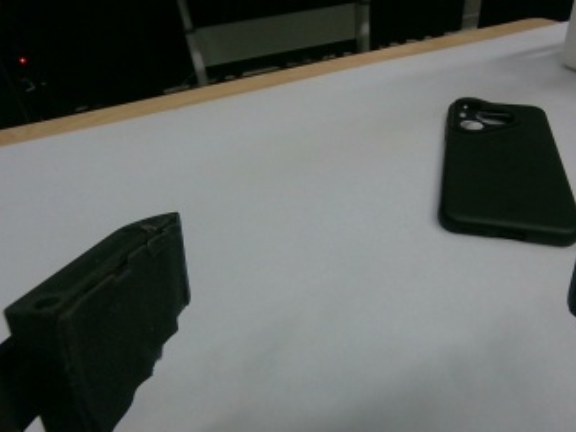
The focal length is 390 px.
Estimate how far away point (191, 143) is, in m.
0.32
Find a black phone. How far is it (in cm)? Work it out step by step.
Location: (504, 170)
Edges: (442, 162), (566, 178)
Span in the image = √((566 − 442)² + (178 − 162)²) = 125 px
True span ≈ 7.6 cm
Distance from the camera = focal length × true span ÷ span in the image = 390 × 7.6 ÷ 125 = 23.7 cm
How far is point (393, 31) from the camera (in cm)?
235.9
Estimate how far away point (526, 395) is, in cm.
15.2
